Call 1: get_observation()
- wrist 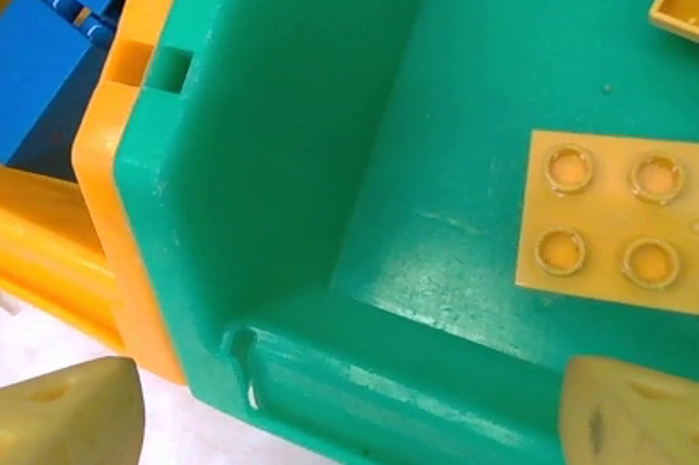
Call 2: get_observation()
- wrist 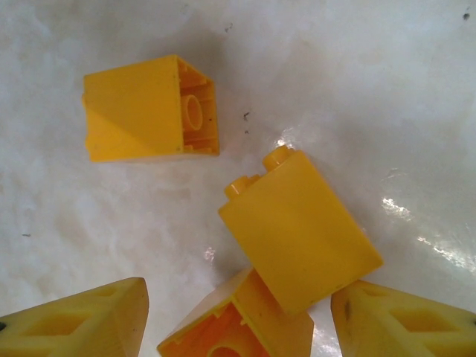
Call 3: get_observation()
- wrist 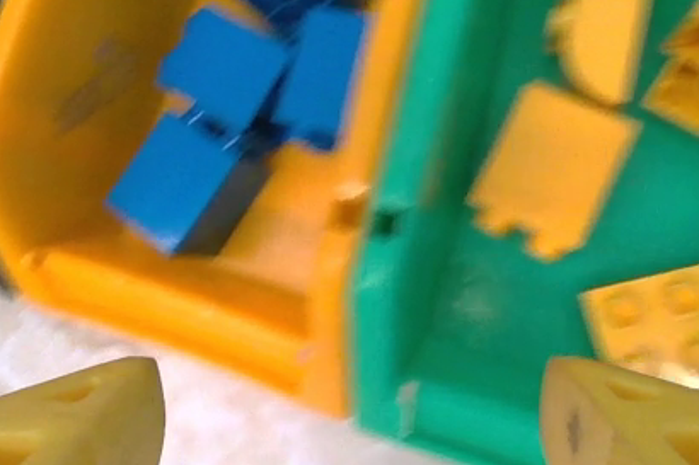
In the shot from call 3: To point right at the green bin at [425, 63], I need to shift 1.7 cm right and 2.1 cm up.
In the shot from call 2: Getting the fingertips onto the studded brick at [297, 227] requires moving 1.6 cm right, 2.5 cm up and 0.0 cm forward.
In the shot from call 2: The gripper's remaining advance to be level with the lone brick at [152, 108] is 2.8 cm.
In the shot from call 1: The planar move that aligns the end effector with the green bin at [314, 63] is 0.7 cm left and 3.0 cm up.
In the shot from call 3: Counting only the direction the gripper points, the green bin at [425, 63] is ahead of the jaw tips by 7.7 cm.
